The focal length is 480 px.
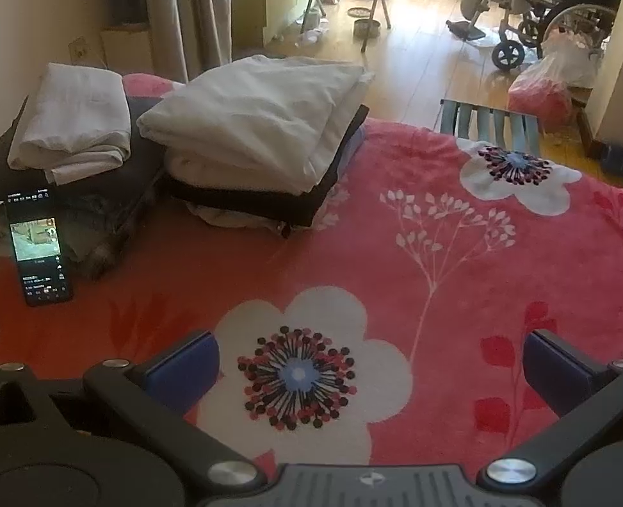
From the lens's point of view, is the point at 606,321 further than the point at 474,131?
No

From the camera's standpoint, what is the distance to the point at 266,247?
25.66 inches

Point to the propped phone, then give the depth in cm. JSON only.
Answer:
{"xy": [39, 252], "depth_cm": 56.9}

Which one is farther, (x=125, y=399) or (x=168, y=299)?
(x=168, y=299)

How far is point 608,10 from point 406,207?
61.07 inches

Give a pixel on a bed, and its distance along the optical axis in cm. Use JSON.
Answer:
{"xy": [569, 230], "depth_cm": 66.2}

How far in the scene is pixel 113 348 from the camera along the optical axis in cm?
54.9

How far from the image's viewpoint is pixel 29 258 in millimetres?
566

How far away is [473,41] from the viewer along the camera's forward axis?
215.1 centimetres

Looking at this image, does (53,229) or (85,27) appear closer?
(53,229)

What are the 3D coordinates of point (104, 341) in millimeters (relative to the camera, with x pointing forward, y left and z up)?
(555, 261, -111)

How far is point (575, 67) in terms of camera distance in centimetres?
158.8

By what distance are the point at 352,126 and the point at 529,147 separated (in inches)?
26.43

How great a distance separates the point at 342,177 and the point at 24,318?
522mm

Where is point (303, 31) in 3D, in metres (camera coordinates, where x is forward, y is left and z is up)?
(2.202, 0.062, 1.095)

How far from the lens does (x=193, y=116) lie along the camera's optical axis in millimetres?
575

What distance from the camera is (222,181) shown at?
0.632 m

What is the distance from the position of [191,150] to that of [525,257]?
48.3 centimetres

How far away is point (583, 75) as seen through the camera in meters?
1.588
